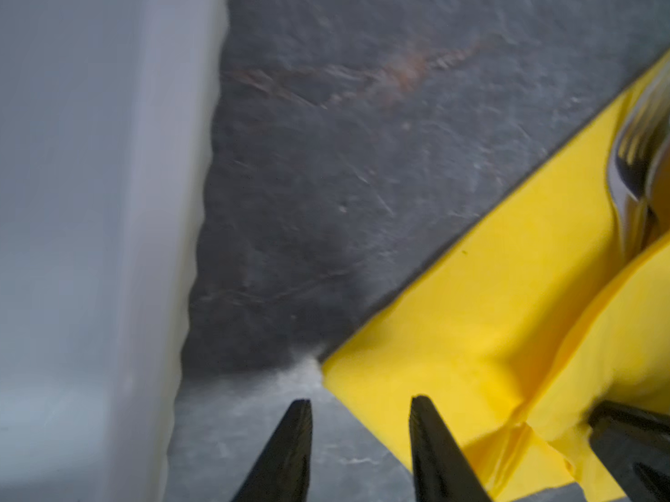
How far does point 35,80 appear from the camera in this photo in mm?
81

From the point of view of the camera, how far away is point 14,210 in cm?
8.7

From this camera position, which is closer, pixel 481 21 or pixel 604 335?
pixel 481 21

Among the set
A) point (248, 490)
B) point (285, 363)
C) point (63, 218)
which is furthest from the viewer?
point (285, 363)

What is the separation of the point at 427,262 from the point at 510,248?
3.6 cm

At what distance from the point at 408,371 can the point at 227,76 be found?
0.115 m

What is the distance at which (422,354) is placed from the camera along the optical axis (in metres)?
0.122

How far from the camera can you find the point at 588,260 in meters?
0.127

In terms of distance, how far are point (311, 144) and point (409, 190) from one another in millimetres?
37

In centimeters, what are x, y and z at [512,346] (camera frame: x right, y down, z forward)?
(7.7, 3.9, 12.8)

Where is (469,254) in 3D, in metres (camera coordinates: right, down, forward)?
(0.053, 0.001, 0.116)

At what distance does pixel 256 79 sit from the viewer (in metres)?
0.091

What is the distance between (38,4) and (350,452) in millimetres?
164

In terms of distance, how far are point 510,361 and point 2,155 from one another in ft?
0.595

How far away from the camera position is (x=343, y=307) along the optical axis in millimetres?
113

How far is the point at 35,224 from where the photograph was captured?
0.089 m

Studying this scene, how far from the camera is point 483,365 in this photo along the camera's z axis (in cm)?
12.8

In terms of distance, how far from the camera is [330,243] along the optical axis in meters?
0.106

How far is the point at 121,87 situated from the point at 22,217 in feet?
0.139

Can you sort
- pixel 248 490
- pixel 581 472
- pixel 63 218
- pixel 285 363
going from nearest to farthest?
pixel 248 490 → pixel 63 218 → pixel 285 363 → pixel 581 472

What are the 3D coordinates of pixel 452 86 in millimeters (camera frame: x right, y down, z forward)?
(41, -53, 102)

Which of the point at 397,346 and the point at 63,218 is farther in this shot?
the point at 397,346

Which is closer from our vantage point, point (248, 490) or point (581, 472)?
point (248, 490)
